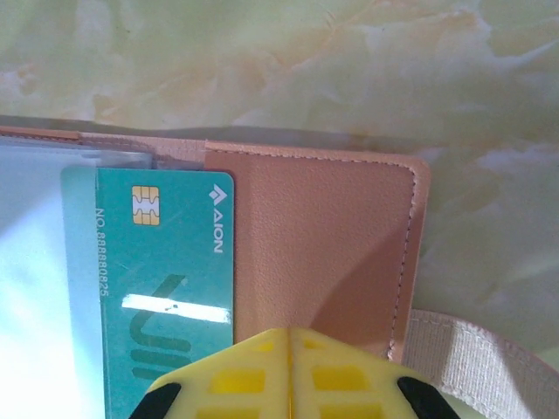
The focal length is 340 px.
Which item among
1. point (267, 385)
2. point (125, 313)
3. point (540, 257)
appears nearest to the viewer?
point (267, 385)

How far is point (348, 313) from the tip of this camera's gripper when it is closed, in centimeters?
1.9

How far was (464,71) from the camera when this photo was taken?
3.31 inches

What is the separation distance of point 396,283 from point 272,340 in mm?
37

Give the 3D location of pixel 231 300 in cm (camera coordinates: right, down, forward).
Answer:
(-1.5, 2.7, 10.1)

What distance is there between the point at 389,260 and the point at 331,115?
0.139 feet

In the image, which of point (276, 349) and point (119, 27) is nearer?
point (276, 349)

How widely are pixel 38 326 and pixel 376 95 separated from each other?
13.4cm

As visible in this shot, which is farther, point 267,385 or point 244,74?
point 244,74

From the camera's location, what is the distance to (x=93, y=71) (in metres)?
0.106

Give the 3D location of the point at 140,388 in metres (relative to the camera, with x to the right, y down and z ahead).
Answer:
(-0.047, 0.059, 0.111)

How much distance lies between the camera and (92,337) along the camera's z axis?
112 millimetres

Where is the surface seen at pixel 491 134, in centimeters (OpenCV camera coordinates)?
(5.3, -1.9, 8.5)

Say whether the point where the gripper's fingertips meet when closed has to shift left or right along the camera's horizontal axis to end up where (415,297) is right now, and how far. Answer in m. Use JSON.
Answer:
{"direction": "right", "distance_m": 0.035}

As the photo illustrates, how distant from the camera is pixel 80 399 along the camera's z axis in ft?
0.391

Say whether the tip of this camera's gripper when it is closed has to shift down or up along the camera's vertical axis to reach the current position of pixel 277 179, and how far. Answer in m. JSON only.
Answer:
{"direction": "up", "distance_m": 0.045}

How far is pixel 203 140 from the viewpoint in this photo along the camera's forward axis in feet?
0.326

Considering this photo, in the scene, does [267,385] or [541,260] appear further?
[541,260]

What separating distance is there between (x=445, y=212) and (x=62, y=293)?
4.82 inches

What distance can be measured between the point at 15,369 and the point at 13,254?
0.046 m

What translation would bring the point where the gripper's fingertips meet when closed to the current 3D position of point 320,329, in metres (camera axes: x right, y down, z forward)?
(0.009, -0.002, 0.006)

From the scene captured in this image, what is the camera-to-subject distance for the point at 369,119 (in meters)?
0.091

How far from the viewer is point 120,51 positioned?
103mm

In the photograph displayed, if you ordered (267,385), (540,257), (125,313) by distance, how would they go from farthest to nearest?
(125,313), (540,257), (267,385)

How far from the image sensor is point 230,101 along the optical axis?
98 mm

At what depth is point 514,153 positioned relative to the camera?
8.4cm
